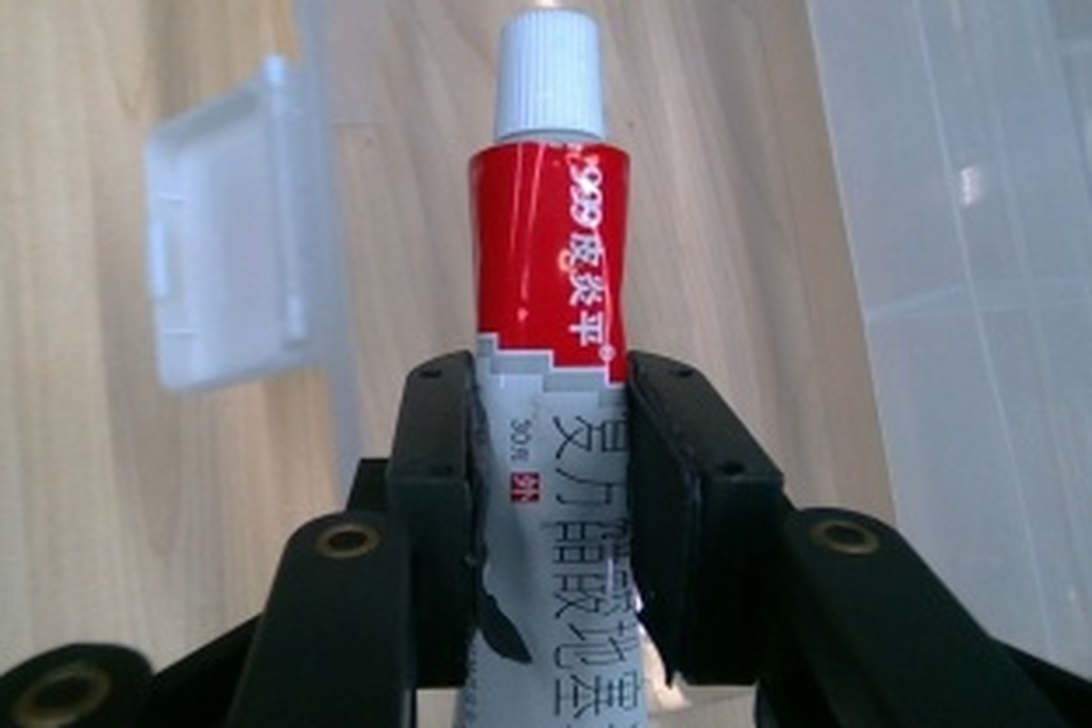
Query: The red-and-white tube doesn't move. Which direction in the frame, up or down, does the white cap at (x=551, y=36) have to travel to reach it?
Result: down
Query: Does the white cap at (x=551, y=36) measure more than 3 cm in width?
Result: no
